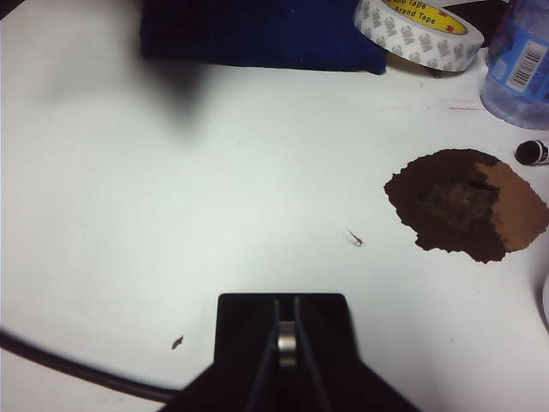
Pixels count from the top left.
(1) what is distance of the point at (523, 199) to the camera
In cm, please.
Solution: 23.9 centimeters
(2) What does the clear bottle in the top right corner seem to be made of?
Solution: Clear plastic
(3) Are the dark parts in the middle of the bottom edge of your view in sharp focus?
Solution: No, they look blurry.
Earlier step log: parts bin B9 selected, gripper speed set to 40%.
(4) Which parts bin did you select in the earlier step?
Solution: Bin B9
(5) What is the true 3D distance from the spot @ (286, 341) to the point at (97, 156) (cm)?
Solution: 17.6 centimeters
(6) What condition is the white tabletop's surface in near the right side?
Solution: A patch of the white surface has come off, showing brown underneath.
